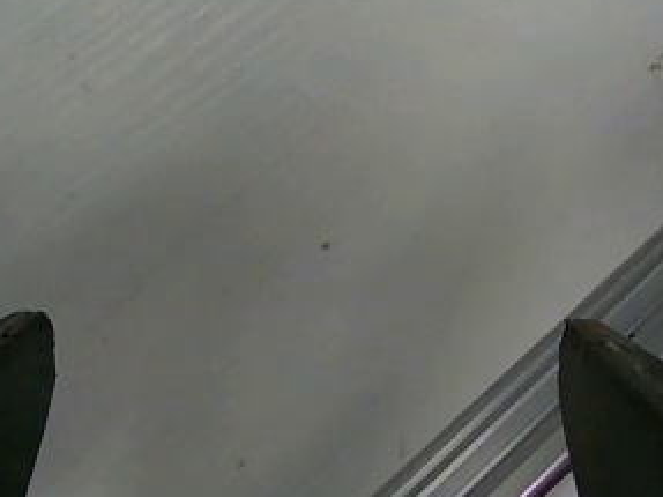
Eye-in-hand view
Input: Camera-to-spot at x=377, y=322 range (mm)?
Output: Approx. 238 mm.
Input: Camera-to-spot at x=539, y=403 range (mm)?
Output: Approx. 268 mm.
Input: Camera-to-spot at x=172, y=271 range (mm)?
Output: Approx. 213 mm.
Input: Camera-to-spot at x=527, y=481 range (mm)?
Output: Approx. 272 mm.
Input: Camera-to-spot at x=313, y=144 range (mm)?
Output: Approx. 219 mm.
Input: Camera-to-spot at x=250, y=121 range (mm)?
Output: Approx. 211 mm.
